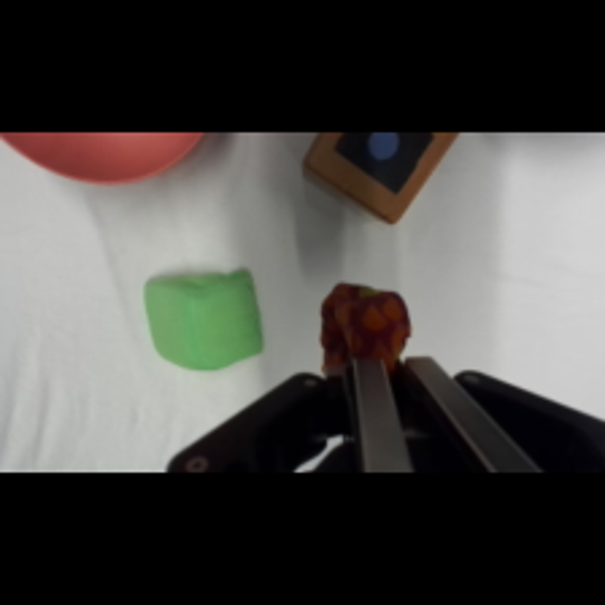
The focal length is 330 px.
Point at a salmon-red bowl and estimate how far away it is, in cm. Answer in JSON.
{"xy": [101, 158], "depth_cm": 24.8}
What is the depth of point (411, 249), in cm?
30.4
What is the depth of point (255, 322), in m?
0.311
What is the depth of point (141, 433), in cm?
35.8
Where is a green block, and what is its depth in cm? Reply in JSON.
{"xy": [209, 322], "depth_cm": 28.0}
